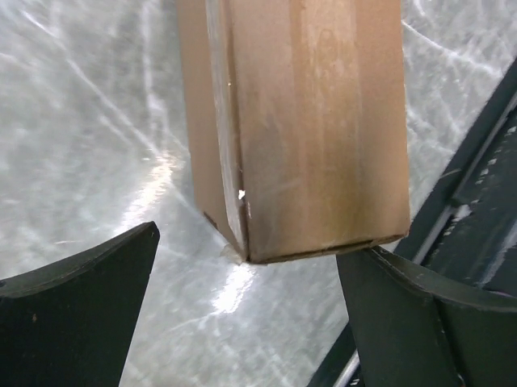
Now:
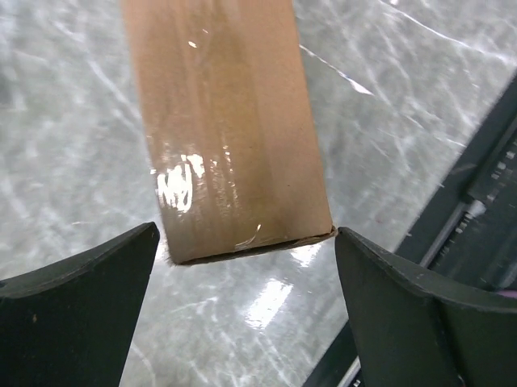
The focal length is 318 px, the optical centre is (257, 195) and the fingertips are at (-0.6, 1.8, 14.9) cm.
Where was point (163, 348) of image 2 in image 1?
[164, 366]
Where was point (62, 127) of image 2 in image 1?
[38, 136]
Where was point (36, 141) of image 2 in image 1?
[7, 152]
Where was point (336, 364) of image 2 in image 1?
[333, 366]
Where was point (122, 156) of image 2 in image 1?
[111, 167]
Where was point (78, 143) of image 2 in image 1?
[59, 154]
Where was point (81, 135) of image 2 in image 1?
[61, 144]
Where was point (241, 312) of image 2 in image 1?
[244, 324]
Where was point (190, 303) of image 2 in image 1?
[191, 319]
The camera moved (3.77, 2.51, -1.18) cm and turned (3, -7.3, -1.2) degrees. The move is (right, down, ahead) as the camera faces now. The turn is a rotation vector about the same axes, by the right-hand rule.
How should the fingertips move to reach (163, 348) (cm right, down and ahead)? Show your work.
Match in image 1: (164, 366)
Lens distortion: small
Corrected for the turn = (164, 366) rotated by (-3, 7.3, 1.2) degrees = (201, 381)
Parallax in x = 201 − 163 = 38 px
Pixels from centre = 201 − 257 = -56 px
Depth = (focal length × move right − pixels from centre × move ahead) ÷ parallax = (318 × 3.77 − (-56) × (-1.18)) ÷ 38 = (1198.86 − 66.08) ÷ 38 = 1132.78 ÷ 38 = 29.8 cm
Right of the camera ≈ -8.9 cm
Down from the camera ≈ 14.5 cm
From the fingertips = (right, down, depth) − fingertips = (-8.9, 14.5, 29.8) − (-0.6, 1.8, 14.9) = (-8.3, 12.7, 14.9) cm
Is that point where the fingertips would close? no
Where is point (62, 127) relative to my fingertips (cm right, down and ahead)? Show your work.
Match in image 1: (38, 136)
Lens distortion: small
Corrected for the turn = (38, 136) rotated by (-3, 7.3, 1.2) degrees = (96, 153)
Parallax in x = 96 − 62 = 34 px
Pixels from centre = 96 − 257 = -161 px
Depth = (focal length × move right − pixels from centre × move ahead) ÷ parallax = (318 × 3.77 − (-161) × (-1.18)) ÷ 34 = (1198.86 − 189.98) ÷ 34 = 1008.88 ÷ 34 = 29.7 cm
Right of the camera ≈ -18.5 cm
Down from the camera ≈ -6.4 cm
From the fingertips = (right, down, depth) − fingertips = (-18.5, -6.4, 29.7) − (-0.6, 1.8, 14.9) = (-17.9, -8.2, 14.8) cm
Is that point where the fingertips would close? no
